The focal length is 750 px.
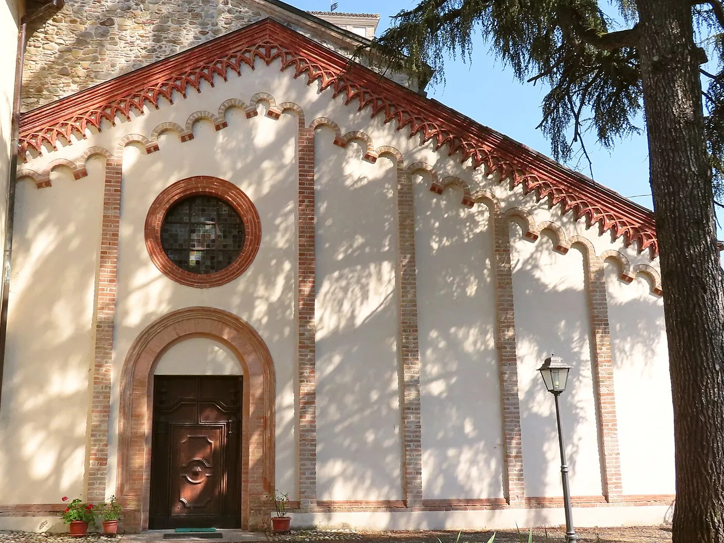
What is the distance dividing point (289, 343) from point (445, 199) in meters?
3.37

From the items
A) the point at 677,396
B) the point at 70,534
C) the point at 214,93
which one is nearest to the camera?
the point at 677,396

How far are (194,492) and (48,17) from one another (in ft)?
25.9

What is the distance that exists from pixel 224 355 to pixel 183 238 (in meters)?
1.89

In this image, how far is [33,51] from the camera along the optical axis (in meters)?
13.3

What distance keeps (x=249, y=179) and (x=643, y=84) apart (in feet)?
18.5

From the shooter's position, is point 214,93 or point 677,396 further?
point 214,93

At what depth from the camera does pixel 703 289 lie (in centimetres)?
821

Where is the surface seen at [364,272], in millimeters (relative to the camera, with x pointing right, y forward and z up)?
(34, 11381, -8)

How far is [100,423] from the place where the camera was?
33.2 ft

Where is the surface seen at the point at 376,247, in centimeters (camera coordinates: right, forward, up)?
(21, 1151, 37)

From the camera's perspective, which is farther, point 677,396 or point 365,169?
point 365,169

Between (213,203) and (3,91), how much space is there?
3397 millimetres

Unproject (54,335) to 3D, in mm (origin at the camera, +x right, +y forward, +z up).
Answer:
(-4382, 10388, -908)

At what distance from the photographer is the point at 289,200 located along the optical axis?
1146 cm

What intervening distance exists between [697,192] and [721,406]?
7.47 ft

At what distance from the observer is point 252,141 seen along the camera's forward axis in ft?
38.0

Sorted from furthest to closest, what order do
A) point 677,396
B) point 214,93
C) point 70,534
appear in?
point 214,93 > point 70,534 > point 677,396

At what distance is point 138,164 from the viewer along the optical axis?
11111 mm

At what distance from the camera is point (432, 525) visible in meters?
10.8

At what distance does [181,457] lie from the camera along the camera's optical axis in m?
10.7

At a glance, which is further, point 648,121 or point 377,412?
point 377,412

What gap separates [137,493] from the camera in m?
10.2
